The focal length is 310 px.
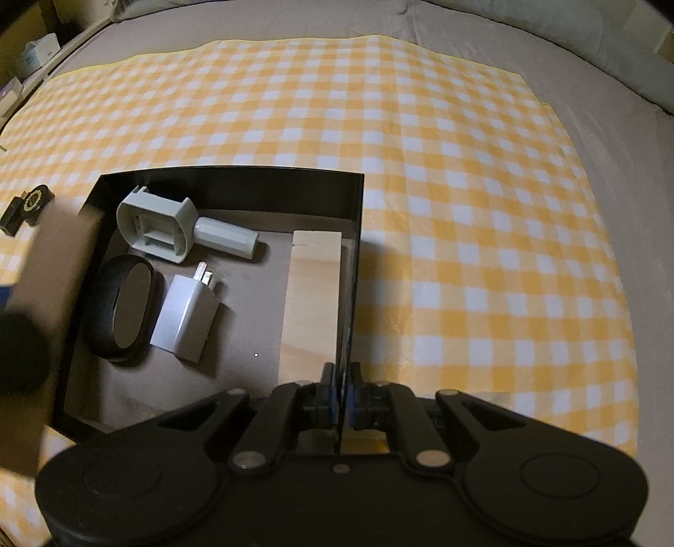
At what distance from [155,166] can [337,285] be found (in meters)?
0.231

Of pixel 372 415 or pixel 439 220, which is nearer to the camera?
pixel 372 415

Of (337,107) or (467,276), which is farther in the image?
(337,107)

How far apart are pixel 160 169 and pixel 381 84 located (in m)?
0.271

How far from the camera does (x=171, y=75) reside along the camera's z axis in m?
0.329

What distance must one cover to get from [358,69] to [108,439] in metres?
0.420

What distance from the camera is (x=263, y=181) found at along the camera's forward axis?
18.1 cm

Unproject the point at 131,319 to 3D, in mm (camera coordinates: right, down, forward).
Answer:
(-143, 18, 175)

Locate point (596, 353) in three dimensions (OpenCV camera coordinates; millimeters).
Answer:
(217, 54, 202)

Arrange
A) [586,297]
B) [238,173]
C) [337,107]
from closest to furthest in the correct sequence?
1. [238,173]
2. [586,297]
3. [337,107]

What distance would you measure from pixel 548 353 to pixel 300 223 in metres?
0.211

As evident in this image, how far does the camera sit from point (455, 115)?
0.296m

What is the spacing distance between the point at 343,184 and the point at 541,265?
0.603 feet

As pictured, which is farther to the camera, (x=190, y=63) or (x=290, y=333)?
(x=190, y=63)

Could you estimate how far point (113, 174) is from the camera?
0.168m

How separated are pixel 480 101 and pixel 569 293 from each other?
26.4 cm

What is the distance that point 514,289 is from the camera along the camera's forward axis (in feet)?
0.724

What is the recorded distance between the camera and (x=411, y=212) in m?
0.241

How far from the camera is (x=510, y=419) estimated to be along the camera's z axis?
2.71 inches

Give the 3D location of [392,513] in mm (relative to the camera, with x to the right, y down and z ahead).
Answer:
(8, 37, 42)

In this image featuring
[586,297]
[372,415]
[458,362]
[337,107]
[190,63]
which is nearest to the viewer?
[372,415]

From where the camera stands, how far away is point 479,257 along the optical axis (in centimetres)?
22.9

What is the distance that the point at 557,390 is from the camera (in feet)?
0.628
